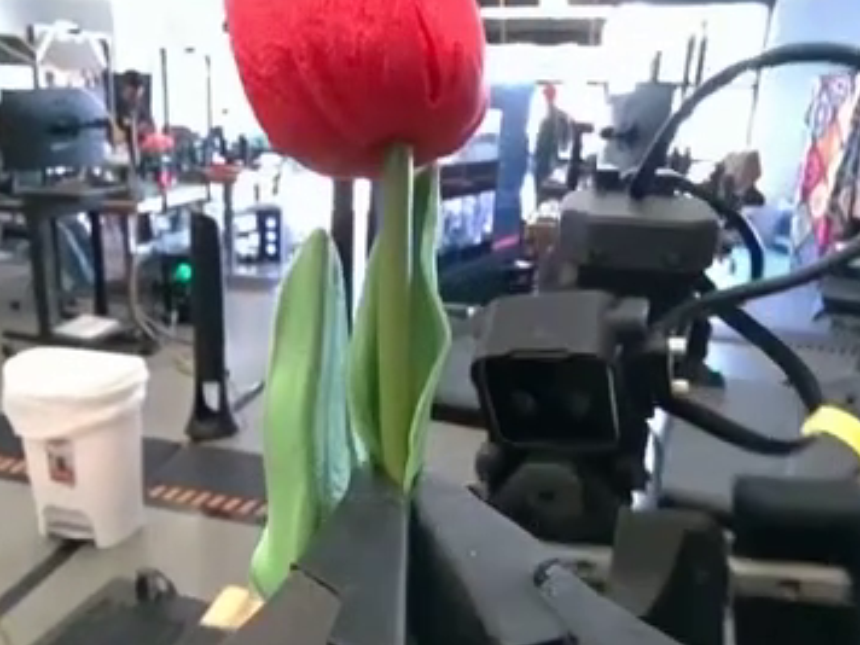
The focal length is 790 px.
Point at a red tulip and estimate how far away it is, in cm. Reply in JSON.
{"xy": [356, 22], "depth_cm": 9.7}
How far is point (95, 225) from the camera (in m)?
4.52
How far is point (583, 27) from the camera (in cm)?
457.5
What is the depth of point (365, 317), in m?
0.11
